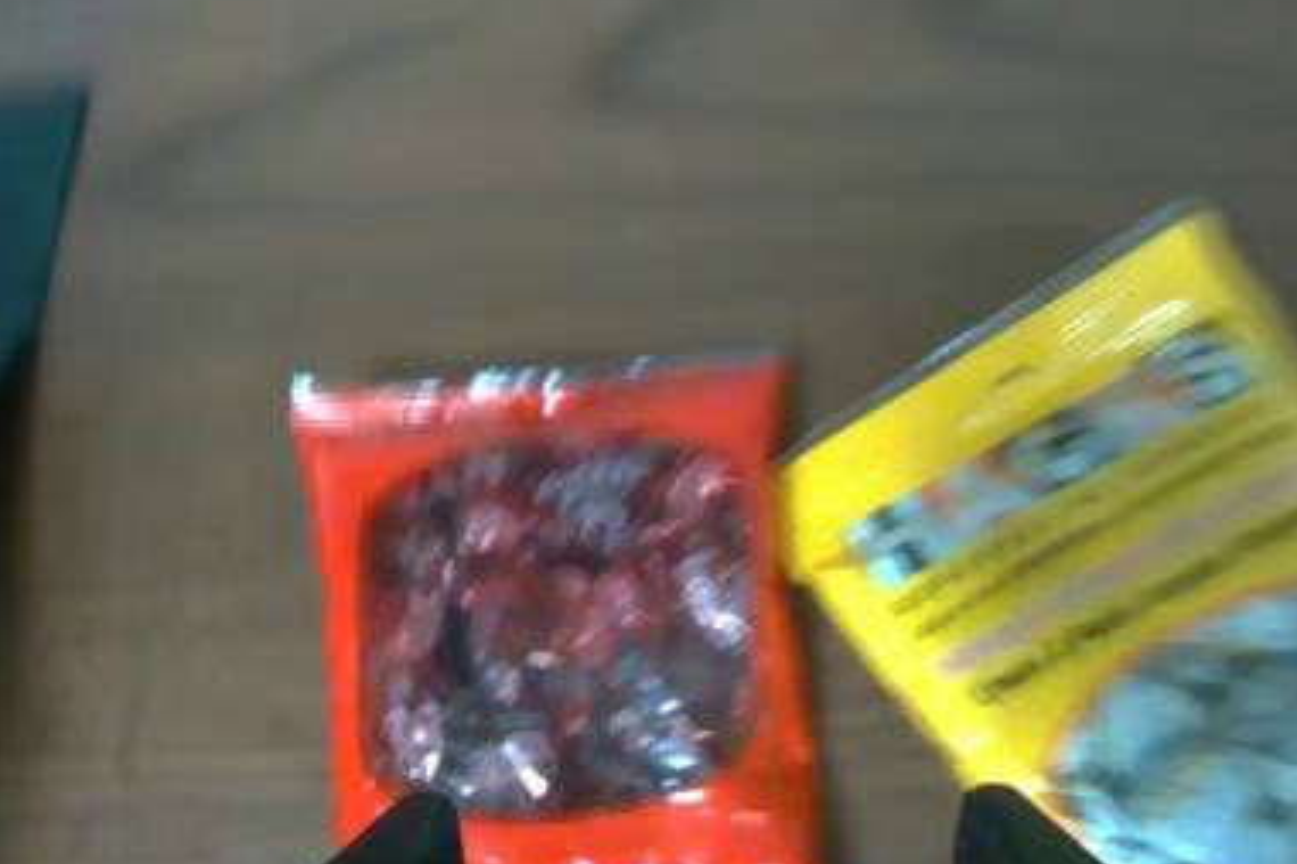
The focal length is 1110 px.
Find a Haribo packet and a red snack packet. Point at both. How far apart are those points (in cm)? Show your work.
Haribo packet: at (1117, 561), depth: about 21.3 cm
Red snack packet: at (540, 500), depth: about 23.2 cm
Offset in the image plane: about 11.4 cm
Depth offset = 23.2 - 21.3 = 1.9 cm
Total distance = sqrt(offset in the image plane^2 + depth offset^2) = sqrt(11.4^2 + 1.9^2) = 11.6 cm
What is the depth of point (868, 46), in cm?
28.9
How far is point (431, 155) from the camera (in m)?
0.296
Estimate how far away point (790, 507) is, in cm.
24.2
